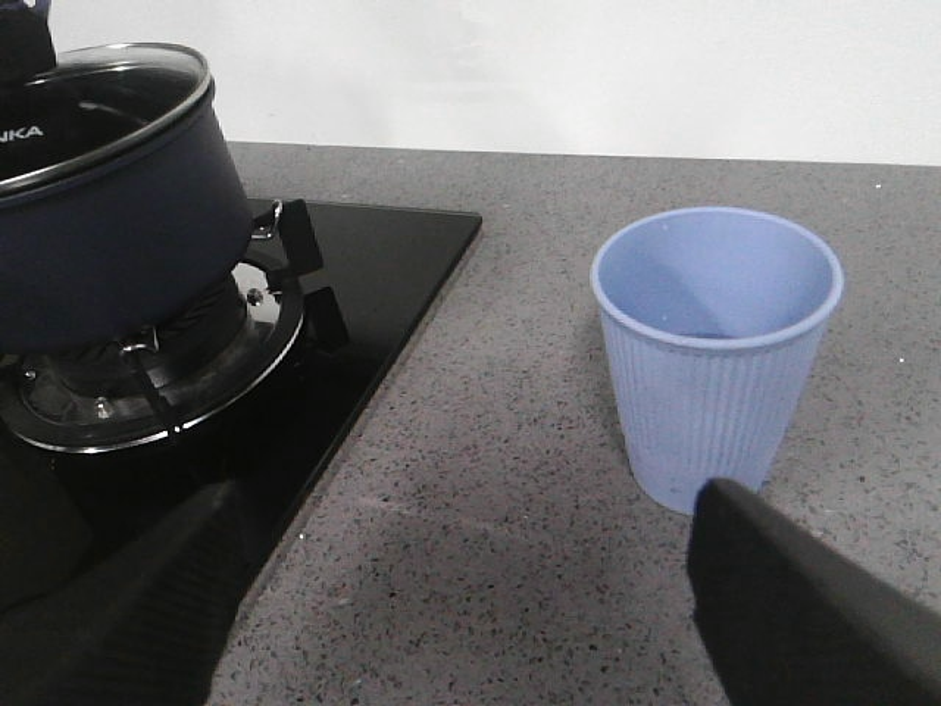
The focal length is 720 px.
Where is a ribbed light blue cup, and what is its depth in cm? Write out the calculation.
Location: (716, 294)
Opposite edges: (702, 207), (760, 484)
Size in the image = sqrt((760 - 702)**2 + (484 - 207)**2) = 283 px
Physical size ~ 11.3 cm
Depth = focal length * physical size / size in the image = 720 * 11.3 / 283 = 28.7 cm
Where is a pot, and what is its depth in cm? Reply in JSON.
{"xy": [125, 214], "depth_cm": 31.6}
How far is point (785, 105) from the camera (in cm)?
49.1
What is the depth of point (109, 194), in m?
0.308
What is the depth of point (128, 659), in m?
0.076
